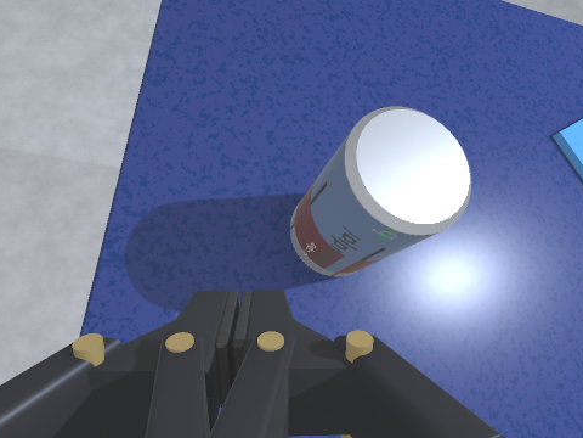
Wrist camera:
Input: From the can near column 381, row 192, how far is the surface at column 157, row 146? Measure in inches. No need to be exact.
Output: Approximately 7 in.
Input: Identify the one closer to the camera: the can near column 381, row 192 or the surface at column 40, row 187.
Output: The can near column 381, row 192.
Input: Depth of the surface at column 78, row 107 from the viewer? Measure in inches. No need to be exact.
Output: Approximately 42 in.
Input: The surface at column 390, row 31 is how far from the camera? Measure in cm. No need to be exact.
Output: Approximately 37 cm.
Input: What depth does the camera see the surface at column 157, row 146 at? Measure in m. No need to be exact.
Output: Approximately 0.29 m.
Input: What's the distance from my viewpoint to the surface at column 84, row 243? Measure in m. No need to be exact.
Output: Approximately 0.97 m.
